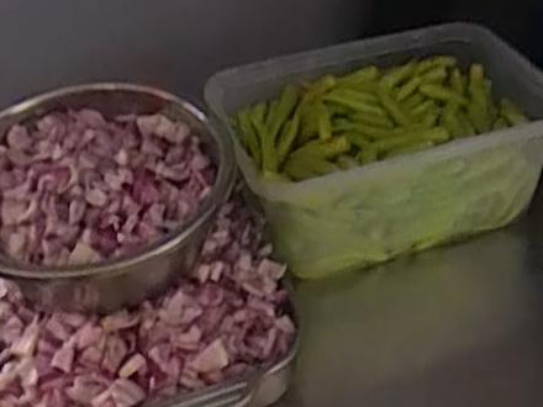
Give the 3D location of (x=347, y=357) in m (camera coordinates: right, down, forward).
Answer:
(0.086, 0.175, 0.895)

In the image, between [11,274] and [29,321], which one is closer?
[11,274]

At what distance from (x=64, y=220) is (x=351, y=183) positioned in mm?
264

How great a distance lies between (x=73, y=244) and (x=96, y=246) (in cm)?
1.9

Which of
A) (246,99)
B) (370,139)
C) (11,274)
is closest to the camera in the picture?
(11,274)

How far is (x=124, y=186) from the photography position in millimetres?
709

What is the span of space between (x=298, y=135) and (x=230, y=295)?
22.5 cm

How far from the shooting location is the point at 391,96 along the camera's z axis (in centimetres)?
87.2

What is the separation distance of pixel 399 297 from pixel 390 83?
0.254 meters

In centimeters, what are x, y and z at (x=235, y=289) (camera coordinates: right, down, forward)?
(-3.3, 7.9, 73.2)

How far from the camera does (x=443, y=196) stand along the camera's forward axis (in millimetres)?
805

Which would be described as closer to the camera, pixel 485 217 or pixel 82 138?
pixel 82 138

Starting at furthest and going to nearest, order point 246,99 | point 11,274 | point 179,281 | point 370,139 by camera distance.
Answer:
point 246,99 → point 370,139 → point 179,281 → point 11,274

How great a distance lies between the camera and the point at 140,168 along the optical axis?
72.7 centimetres

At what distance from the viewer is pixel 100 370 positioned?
0.665 meters

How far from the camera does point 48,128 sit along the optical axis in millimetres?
767

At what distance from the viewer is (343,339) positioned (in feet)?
2.891

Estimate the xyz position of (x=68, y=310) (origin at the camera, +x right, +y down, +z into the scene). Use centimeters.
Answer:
(-17.6, 9.4, 71.0)

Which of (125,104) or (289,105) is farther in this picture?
(289,105)

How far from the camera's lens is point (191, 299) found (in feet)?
2.342

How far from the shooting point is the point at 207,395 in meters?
0.630

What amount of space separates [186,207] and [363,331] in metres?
0.291

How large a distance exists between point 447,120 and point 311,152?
16.7 cm
